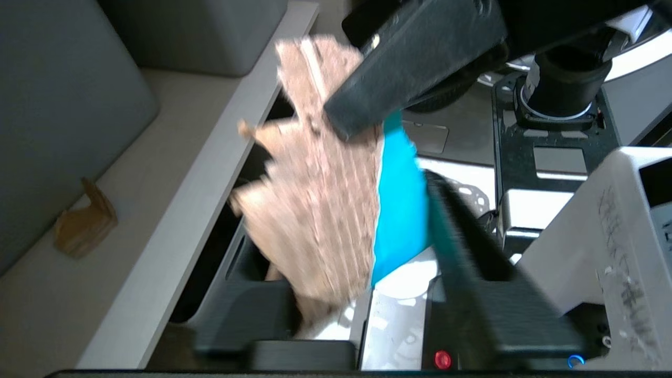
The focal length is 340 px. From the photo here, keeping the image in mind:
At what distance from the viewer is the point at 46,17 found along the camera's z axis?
0.37 metres

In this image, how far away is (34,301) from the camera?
41.7 cm

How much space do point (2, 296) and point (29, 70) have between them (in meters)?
0.28

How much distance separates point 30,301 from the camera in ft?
1.37

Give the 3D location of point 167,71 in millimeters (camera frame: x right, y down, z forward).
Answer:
(-319, -232, 637)

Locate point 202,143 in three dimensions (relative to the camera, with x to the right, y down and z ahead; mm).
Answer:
(-211, -80, 538)

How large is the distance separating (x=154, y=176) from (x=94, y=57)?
171mm

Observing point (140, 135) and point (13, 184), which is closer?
point (13, 184)

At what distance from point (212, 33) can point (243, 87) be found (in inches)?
4.36

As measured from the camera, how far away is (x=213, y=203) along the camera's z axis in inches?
18.90

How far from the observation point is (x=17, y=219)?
411mm

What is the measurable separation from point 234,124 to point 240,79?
0.354 feet

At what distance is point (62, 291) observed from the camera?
42.1 centimetres

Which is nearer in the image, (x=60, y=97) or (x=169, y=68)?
(x=60, y=97)

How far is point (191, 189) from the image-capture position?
1.621 ft

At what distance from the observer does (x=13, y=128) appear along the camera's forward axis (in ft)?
1.22

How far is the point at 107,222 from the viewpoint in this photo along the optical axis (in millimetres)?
464

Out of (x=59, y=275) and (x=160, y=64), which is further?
(x=160, y=64)

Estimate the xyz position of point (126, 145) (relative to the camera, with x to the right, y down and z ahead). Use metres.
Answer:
(-0.326, -0.076, 0.524)

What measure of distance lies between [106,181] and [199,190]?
0.15m

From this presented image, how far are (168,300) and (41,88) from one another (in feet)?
0.93
